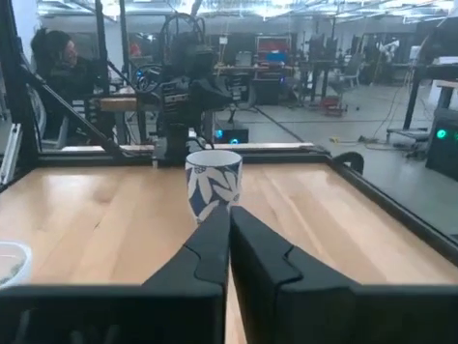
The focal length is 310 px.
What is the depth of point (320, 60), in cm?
511.2
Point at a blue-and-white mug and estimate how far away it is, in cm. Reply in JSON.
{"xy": [221, 174], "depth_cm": 43.7}
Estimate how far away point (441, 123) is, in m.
3.416
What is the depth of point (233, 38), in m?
5.001
